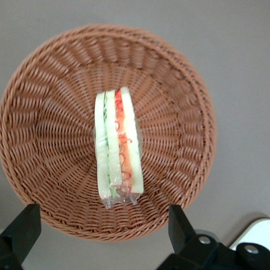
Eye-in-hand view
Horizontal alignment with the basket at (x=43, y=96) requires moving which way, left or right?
Going by the photo, left.

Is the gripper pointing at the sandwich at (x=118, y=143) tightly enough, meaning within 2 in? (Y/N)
Y

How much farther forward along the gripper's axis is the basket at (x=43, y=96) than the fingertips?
17.1 cm or so.

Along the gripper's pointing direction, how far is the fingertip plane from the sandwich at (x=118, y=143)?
9.1 cm more.

